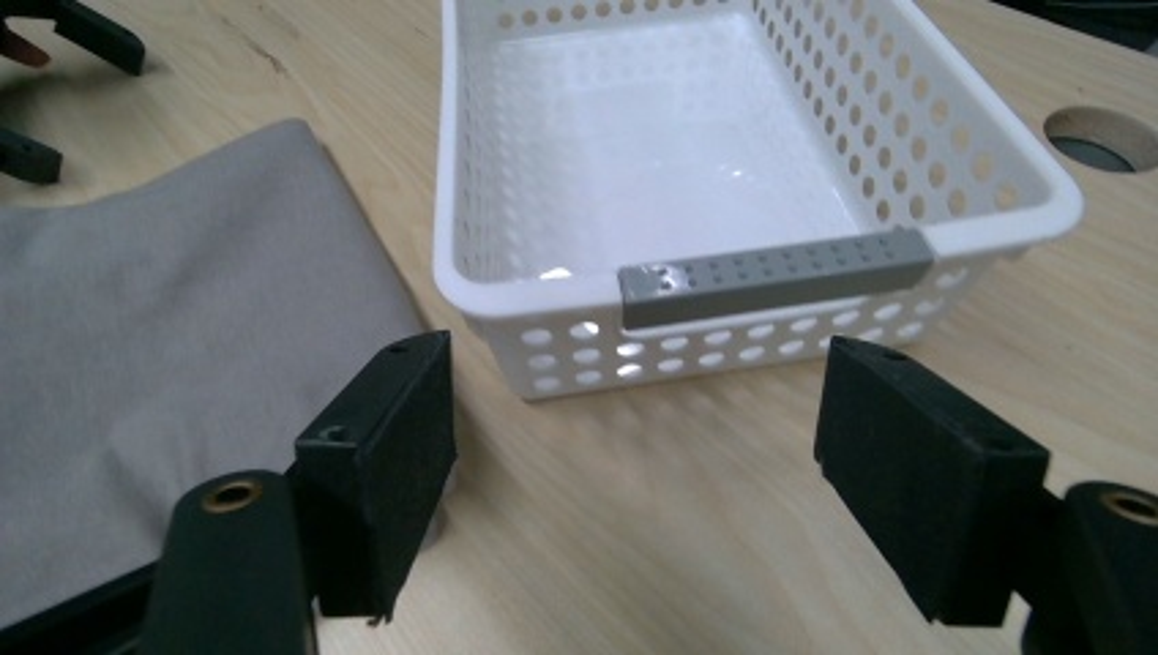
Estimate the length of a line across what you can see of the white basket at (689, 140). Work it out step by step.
True span ≈ 17.2 cm
Edges: (438, 199), (1080, 199)
Span in the image = 1080 - 438 = 642 px
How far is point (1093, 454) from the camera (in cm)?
19.2
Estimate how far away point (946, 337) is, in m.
0.221
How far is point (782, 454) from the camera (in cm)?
19.8
